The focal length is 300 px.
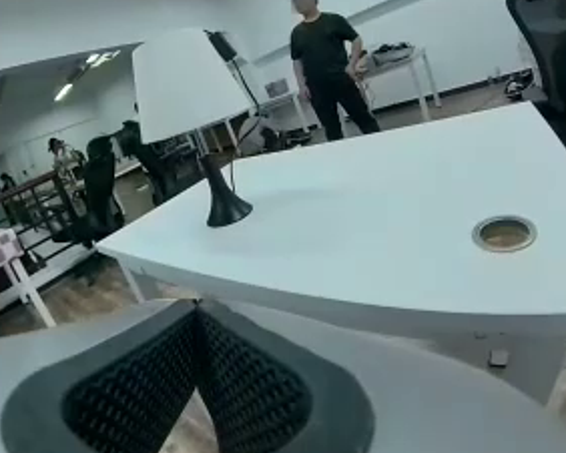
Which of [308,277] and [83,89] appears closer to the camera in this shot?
[308,277]

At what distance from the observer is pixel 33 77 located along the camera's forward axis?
3.460 meters

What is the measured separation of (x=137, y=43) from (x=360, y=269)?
407.4cm

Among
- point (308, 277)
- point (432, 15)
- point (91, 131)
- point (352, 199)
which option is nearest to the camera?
point (308, 277)

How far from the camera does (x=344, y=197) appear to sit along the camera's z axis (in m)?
0.523

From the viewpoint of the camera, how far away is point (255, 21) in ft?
13.985

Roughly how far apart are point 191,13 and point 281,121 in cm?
236.1

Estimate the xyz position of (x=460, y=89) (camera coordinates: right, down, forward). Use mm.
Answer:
(2527, -1717, 3797)

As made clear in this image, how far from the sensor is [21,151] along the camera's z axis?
11.844 ft

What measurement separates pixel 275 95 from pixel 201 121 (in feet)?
15.778

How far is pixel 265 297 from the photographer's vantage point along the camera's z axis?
0.385 metres

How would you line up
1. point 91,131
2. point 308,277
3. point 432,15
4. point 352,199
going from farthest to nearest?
point 91,131, point 432,15, point 352,199, point 308,277

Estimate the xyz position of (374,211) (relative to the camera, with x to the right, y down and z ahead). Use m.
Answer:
(0.130, -0.019, 0.444)

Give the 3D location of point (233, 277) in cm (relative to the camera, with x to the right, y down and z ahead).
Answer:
(-6.4, 7.0, 41.4)

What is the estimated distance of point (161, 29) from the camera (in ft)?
10.950

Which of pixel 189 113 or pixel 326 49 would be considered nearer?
pixel 189 113

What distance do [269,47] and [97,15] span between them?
283.2 centimetres

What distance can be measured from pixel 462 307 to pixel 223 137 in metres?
5.771

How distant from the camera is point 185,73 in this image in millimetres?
421

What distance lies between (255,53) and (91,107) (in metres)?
3.053

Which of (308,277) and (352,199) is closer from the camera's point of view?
(308,277)

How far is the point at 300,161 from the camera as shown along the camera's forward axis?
0.819m

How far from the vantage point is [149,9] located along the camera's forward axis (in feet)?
10.261
